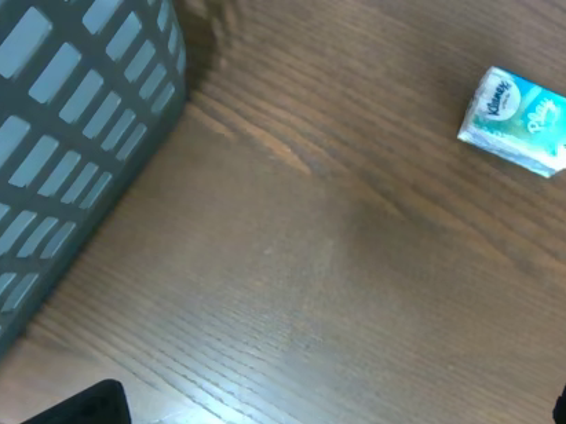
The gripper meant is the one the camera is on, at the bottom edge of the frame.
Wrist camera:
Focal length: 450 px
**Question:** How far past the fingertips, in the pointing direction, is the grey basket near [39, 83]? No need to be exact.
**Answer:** 12 centimetres

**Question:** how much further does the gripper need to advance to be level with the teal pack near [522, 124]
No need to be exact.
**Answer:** 24 centimetres

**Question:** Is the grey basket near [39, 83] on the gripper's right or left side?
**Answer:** left

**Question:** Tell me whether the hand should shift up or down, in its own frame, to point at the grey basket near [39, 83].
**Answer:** up

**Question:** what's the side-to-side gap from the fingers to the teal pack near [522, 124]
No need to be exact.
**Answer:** right: 13 centimetres

